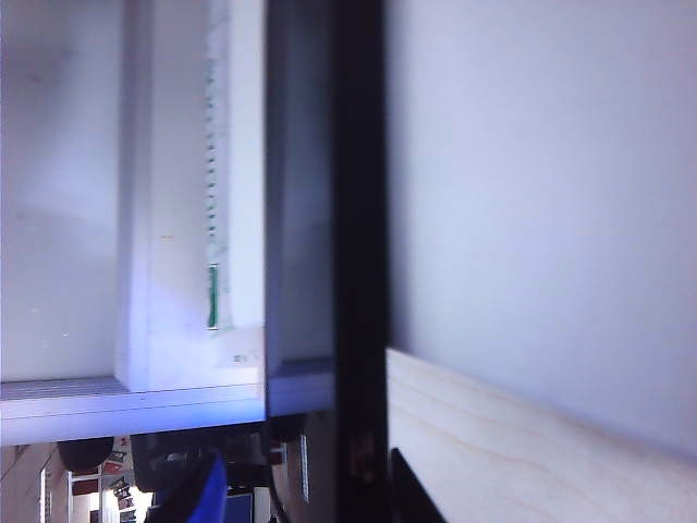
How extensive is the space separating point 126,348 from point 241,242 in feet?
1.008

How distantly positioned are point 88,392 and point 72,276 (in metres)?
0.130

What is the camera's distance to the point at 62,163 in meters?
0.552

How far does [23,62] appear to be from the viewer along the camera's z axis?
535 mm

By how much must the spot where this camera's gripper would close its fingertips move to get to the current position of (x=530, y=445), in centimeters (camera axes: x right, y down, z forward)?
(5.9, 1.5, 4.4)

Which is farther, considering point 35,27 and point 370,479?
point 35,27

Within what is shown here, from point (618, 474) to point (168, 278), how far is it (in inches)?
21.16

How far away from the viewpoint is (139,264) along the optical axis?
1.849 ft

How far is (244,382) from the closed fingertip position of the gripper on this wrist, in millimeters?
537

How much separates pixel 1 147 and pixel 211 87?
0.241 metres

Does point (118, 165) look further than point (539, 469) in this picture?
Yes

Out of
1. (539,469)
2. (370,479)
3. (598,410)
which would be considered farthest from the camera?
(539,469)

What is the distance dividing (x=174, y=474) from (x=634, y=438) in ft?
4.836

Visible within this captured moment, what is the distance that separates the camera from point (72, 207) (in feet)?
1.824

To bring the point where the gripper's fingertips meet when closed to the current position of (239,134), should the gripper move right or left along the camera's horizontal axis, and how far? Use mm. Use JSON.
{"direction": "left", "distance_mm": 70}

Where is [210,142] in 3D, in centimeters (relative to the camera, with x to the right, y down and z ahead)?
(-14.5, -11.8, 50.0)

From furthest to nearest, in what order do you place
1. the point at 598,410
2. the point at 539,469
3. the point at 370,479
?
the point at 539,469, the point at 598,410, the point at 370,479

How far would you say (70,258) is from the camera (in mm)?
554

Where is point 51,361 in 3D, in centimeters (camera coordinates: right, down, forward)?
(-33.2, 11.1, 54.5)

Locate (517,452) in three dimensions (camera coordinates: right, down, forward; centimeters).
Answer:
(4.8, 5.6, 14.6)

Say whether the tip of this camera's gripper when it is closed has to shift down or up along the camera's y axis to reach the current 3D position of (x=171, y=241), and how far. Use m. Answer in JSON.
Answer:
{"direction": "up", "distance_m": 0.059}

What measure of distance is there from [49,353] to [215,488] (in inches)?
21.63

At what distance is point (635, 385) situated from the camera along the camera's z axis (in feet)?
0.349

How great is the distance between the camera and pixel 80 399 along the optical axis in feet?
1.760

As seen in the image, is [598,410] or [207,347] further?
[207,347]

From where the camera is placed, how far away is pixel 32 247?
54.1 cm

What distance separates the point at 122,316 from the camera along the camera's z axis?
0.560 m
